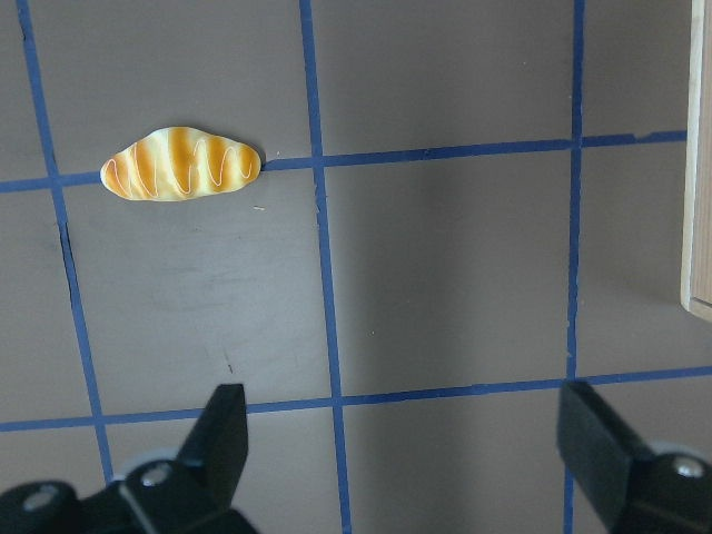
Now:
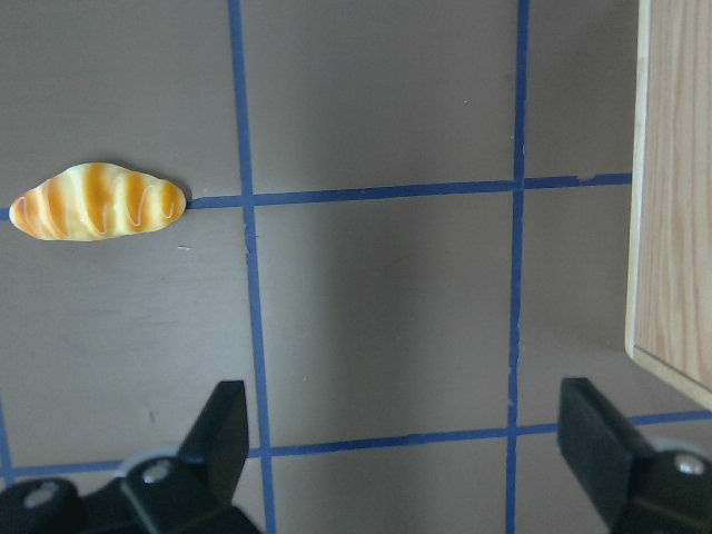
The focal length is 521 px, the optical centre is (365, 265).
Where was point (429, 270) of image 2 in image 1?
[490, 227]
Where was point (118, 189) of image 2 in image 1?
[201, 151]
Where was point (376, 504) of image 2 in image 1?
[438, 453]
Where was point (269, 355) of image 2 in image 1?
[338, 309]
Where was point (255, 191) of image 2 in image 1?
[324, 153]
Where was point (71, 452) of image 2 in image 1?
[155, 402]
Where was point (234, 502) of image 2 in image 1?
[304, 450]
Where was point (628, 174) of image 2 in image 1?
[683, 130]
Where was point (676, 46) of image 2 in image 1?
out of view
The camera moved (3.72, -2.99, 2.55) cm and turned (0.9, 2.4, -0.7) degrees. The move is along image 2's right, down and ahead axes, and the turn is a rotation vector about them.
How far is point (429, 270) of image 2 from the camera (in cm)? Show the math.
Match in image 1: (490, 227)
Lens distortion: small
With the camera's turn undone = (490, 227) rotated by (-0.9, -2.4, 0.7) degrees = (467, 237)
Parallax in x = 467 - 429 = 38 px
Pixels from centre = 467 - 365 = 102 px
Depth = (focal length * move right - pixels from centre * move ahead) / parallax = (521 * 3.72 - 102 * 2.55) / 38 = (1938.12 - 260.1) / 38 = 1678.02 / 38 = 44.2 cm
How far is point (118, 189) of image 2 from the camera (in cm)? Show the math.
Match in image 1: (201, 151)
Lens distortion: small
With the camera's turn undone = (201, 151) rotated by (-0.9, -2.4, 0.7) degrees = (179, 156)
Parallax in x = 179 - 118 = 61 px
Pixels from centre = 179 - 365 = -186 px
Depth = (focal length * move right - pixels from centre * move ahead) / parallax = (521 * 3.72 - (-186) * 2.55) / 61 = (1938.12 - (-474.3)) / 61 = 2412.42 / 61 = 39.5 cm
